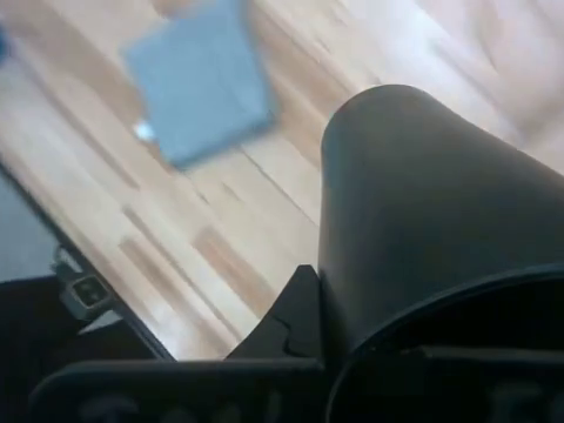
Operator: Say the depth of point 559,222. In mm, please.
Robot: 67 millimeters or so.
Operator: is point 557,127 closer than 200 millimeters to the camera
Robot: nope
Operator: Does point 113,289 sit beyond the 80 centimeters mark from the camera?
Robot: nope
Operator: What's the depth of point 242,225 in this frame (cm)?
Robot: I'd estimate 44.5 centimeters.
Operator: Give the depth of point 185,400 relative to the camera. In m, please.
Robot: About 0.036 meters.
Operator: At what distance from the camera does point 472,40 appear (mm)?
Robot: About 344 millimeters from the camera.
